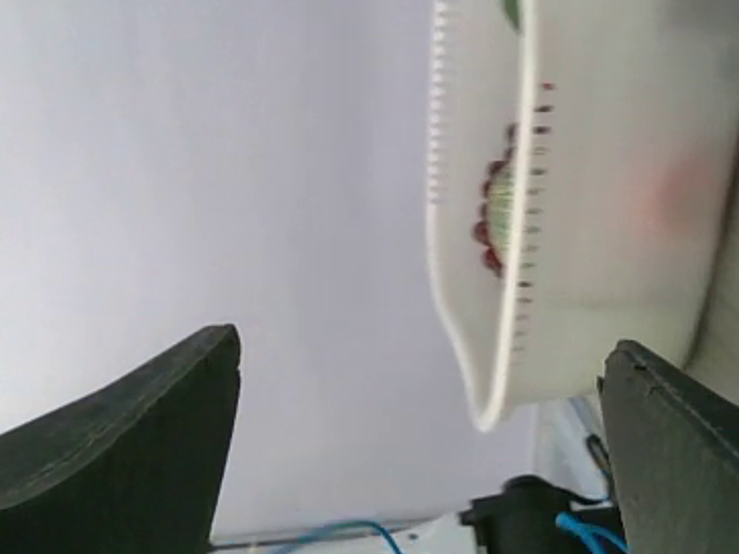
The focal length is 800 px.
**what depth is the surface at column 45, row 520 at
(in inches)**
3.1in

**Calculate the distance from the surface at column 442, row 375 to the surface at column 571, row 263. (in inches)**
16.8in

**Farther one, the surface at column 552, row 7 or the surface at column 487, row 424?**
the surface at column 487, row 424

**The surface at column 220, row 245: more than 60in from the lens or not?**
nope

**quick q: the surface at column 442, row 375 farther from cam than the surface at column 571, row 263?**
yep

